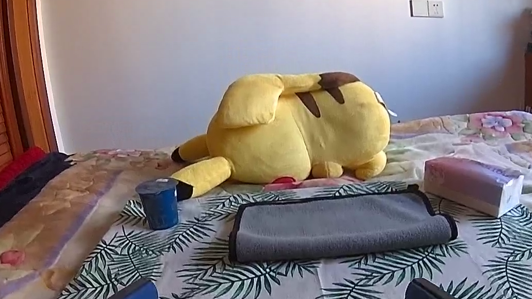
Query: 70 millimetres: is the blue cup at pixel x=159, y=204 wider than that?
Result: no
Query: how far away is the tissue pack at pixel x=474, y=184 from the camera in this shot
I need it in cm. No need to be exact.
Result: approximately 55 centimetres
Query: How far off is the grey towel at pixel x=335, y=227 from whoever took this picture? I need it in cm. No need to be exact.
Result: approximately 52 centimetres
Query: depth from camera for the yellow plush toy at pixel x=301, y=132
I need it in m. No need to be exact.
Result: approximately 0.77 metres
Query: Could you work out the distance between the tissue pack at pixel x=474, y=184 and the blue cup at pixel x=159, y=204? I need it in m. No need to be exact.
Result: approximately 0.48 metres
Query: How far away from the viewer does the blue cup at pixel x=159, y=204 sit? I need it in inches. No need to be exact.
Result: approximately 22 inches
